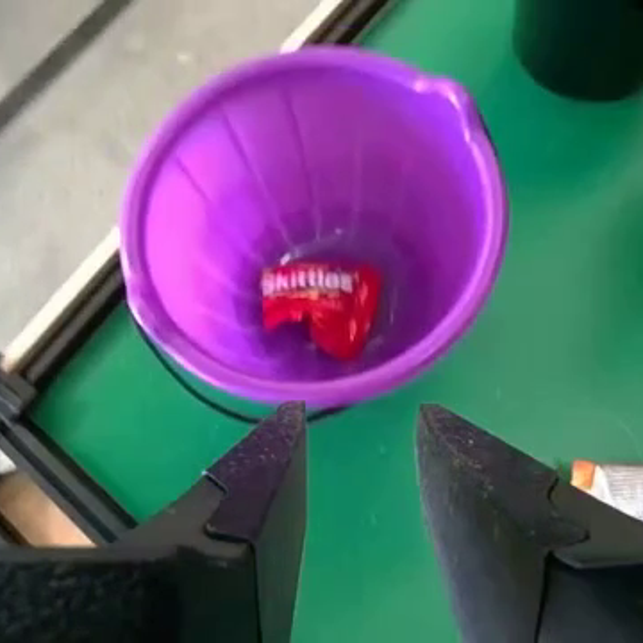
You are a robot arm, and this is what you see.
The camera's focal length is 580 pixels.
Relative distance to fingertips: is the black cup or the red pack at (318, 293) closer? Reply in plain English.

It's the red pack that's closer.

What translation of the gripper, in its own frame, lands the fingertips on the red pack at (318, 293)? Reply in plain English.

It's 0.6 cm left, 4.5 cm down and 23.9 cm forward in the gripper's frame.

